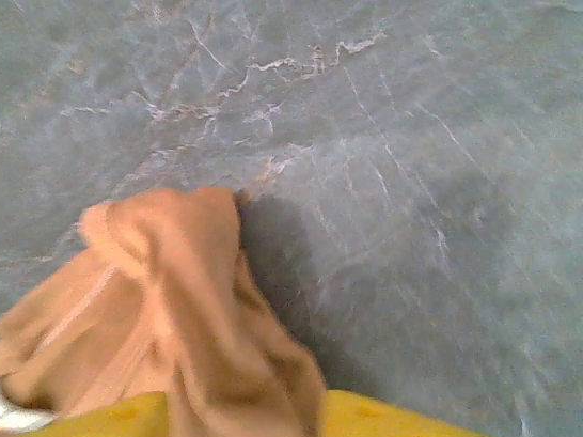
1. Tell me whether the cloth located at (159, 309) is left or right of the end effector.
left
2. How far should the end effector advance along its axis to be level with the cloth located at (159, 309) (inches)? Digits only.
1.3
